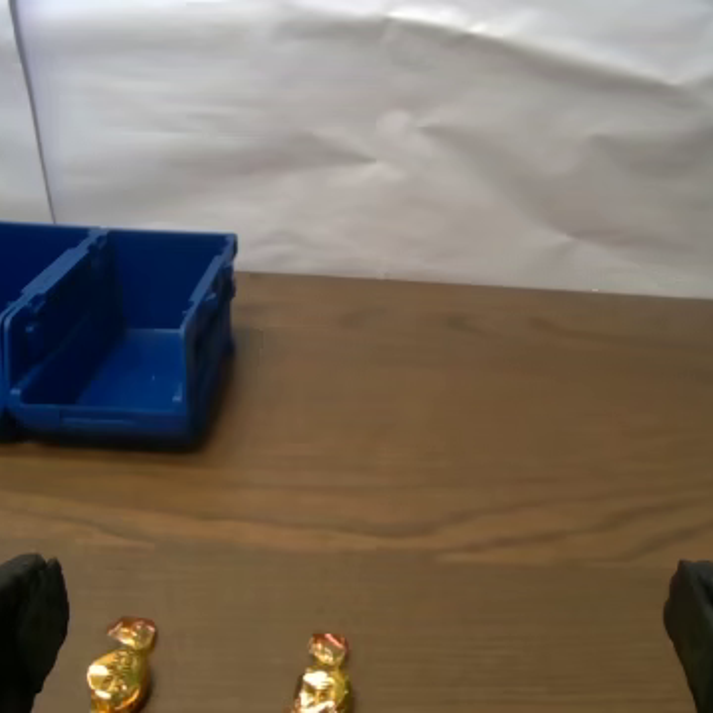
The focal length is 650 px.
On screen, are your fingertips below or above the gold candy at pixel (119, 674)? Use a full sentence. In the image, the fingertips are above the gold candy at pixel (119, 674).
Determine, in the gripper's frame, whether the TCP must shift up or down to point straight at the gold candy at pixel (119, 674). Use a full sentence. In the end effector's frame, pointing straight at the gold candy at pixel (119, 674) requires the gripper to move down.
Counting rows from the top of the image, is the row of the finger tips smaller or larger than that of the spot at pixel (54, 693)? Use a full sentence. The row number is smaller for the finger tips.
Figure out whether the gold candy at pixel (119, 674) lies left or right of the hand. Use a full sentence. The lateral correction needed for the gold candy at pixel (119, 674) is to the left.
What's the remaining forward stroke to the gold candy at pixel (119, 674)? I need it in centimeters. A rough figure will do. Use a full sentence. Only counting the approach direction, the gold candy at pixel (119, 674) is forward of the fingertip plane by 8 cm.
